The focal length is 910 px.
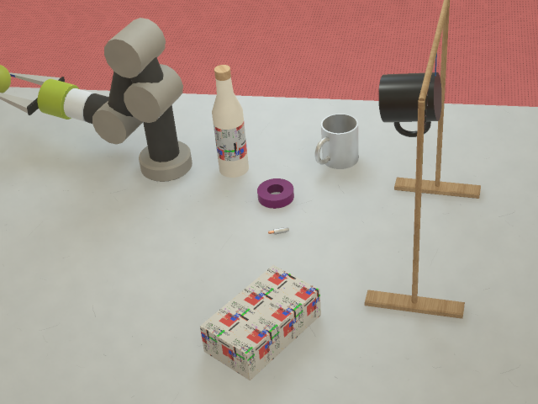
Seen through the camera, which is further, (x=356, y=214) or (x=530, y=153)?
(x=530, y=153)

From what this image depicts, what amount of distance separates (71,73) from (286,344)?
8.136 ft

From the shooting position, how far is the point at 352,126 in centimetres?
181.9

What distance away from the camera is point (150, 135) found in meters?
1.78

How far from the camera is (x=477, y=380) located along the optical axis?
1.37 m

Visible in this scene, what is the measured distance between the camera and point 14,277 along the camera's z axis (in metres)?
1.63

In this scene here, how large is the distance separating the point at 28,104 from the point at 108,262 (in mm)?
429

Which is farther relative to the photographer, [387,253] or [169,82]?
[169,82]

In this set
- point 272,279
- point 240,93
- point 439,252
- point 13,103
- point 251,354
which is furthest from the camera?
point 240,93

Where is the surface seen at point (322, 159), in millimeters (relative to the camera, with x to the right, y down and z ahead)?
(106, -84, 1800)

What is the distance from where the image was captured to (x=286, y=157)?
1858 mm

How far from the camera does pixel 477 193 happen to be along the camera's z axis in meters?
1.70

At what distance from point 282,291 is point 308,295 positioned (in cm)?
4.4

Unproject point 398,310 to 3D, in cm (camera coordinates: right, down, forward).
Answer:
(21.2, 17.7, 149.4)

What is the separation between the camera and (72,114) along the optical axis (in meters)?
1.86

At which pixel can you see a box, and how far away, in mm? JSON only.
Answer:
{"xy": [261, 321], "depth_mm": 1415}

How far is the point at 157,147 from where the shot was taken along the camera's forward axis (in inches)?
70.68

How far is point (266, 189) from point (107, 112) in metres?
0.35
